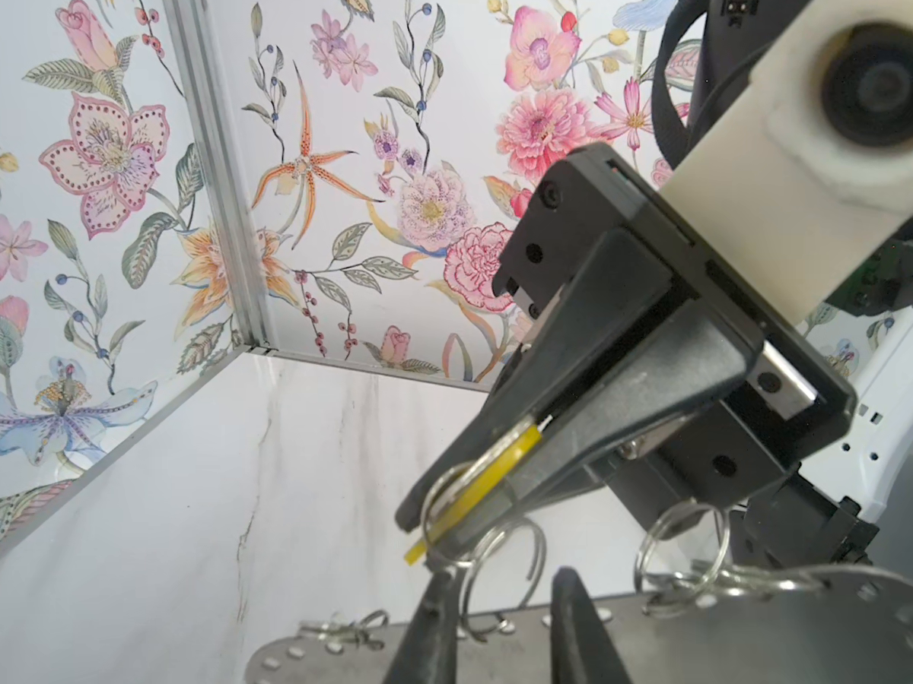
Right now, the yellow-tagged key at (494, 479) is 2cm from the gripper tips.
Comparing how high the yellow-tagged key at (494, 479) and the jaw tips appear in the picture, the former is higher.
